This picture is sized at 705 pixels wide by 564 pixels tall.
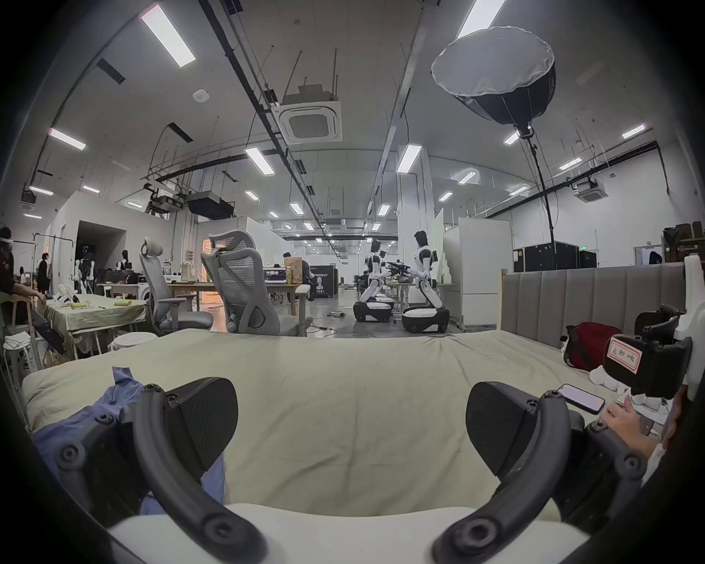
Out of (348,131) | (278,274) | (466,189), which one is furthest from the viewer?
(466,189)

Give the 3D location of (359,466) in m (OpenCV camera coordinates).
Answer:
(0.010, 0.301, 0.255)

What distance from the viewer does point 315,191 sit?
26.216 feet

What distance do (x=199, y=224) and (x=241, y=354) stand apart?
8142 mm

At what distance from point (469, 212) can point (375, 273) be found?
594.3 centimetres

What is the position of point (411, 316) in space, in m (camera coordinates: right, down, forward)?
(0.830, 0.494, 2.899)

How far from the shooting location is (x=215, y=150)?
15.676 feet

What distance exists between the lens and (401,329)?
10.569ft

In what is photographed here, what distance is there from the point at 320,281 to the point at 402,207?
390.2cm

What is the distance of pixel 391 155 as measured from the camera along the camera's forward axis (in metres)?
6.001

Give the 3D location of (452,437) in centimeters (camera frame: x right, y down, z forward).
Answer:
(19.4, 30.3, 30.6)

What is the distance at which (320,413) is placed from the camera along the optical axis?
0.414 meters

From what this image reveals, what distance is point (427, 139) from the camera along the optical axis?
16.889 ft

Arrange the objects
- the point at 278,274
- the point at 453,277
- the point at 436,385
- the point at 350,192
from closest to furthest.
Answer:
1. the point at 436,385
2. the point at 278,274
3. the point at 453,277
4. the point at 350,192

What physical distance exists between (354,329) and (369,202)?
612.0cm

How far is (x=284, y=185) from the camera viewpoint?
6766 millimetres

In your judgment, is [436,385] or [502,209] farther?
[502,209]

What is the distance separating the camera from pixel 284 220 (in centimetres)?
795.4

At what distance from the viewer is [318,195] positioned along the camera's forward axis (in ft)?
26.329

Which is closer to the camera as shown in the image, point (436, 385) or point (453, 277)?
point (436, 385)

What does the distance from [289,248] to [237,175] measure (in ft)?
11.610

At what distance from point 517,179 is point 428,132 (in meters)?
4.637
